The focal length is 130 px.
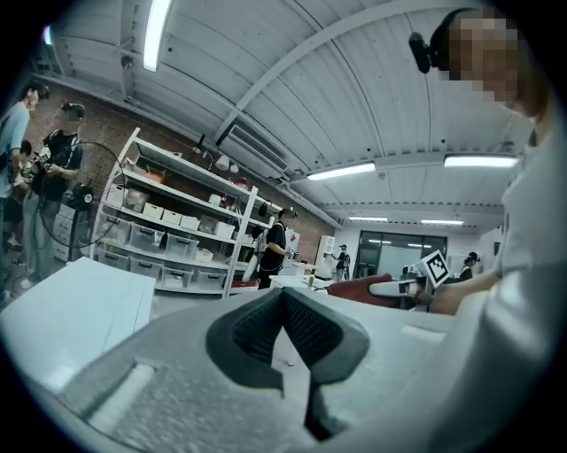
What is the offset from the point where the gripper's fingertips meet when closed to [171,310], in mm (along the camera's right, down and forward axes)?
(-1325, 1000, 1048)

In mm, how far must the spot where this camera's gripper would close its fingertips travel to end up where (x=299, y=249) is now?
4289

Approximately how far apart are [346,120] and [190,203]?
264.2 centimetres

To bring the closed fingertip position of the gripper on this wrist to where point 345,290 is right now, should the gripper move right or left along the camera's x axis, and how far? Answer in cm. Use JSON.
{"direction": "right", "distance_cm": 11.6}

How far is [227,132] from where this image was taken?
1.96m

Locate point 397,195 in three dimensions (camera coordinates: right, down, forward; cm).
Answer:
(280.2, -66.3, 262.5)

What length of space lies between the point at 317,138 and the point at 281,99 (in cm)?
81.8

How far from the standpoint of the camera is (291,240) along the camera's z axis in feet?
9.86

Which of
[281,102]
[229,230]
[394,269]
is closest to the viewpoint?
[281,102]

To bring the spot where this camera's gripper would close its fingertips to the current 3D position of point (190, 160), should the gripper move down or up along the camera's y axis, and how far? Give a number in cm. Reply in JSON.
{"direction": "up", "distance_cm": 92.8}

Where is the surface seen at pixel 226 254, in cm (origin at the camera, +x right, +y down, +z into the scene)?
(-109.4, 61.9, 250.6)

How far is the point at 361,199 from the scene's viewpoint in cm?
348.2

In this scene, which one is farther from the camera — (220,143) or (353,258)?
(353,258)

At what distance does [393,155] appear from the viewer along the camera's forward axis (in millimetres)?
1631

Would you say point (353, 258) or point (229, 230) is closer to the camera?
point (229, 230)

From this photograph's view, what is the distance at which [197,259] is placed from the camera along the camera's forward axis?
5.456 ft

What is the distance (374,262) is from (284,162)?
5.19m

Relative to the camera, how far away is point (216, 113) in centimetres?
166.3

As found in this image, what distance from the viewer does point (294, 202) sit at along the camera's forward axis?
393.2 cm

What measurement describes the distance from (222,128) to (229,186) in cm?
99.0

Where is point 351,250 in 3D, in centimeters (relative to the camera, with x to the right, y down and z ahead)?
(298.5, 118.9, 531.4)

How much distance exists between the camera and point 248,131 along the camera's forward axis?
1.96m

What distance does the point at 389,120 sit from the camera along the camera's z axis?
45.23 inches

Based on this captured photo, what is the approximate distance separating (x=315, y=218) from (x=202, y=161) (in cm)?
394.4

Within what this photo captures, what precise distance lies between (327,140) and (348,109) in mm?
629

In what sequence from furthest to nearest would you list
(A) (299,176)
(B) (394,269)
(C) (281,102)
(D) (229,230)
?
(B) (394,269) > (A) (299,176) > (D) (229,230) > (C) (281,102)

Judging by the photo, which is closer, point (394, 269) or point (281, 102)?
point (281, 102)
